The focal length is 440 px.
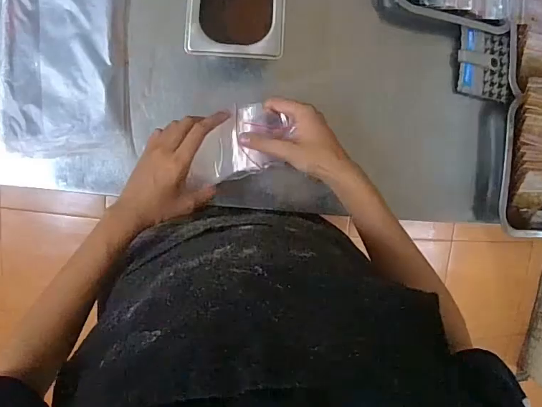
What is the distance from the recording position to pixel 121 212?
1.507 feet

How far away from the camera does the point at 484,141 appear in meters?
0.646

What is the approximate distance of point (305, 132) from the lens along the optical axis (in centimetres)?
51.2

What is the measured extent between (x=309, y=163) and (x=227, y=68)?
0.185 metres

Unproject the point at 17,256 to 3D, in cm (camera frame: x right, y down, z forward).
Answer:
(-87.6, 20.2, 135.3)

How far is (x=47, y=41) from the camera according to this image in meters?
0.517

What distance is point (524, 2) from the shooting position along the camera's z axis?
0.525 meters

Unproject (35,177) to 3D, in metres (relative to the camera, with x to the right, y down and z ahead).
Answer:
(-0.330, -0.033, 0.560)

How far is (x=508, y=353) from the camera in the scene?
5.381 feet

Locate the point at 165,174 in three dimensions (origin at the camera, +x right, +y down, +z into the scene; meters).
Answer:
(-0.115, -0.031, 0.469)

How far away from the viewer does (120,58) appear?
0.544m

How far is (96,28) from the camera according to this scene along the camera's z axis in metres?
0.522

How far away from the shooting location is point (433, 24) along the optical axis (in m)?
0.602
